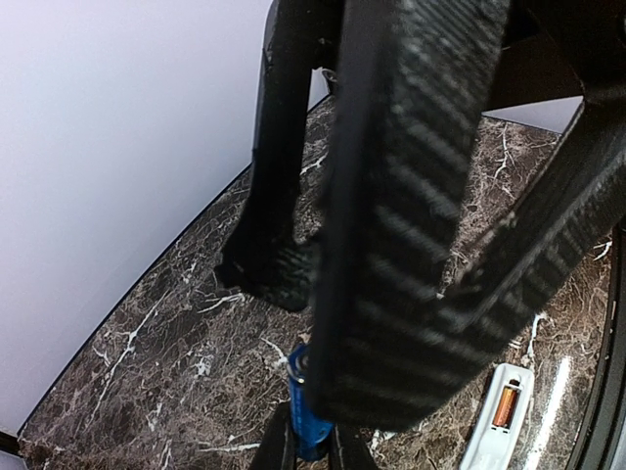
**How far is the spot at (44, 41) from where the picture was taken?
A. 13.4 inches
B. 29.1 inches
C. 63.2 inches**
A

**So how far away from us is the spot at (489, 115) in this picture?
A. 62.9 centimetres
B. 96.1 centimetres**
A

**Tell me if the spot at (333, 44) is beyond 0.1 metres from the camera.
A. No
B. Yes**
A

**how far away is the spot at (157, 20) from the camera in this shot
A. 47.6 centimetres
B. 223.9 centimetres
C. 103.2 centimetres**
A

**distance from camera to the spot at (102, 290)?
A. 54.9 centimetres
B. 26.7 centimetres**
A

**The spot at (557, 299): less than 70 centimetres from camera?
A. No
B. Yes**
B

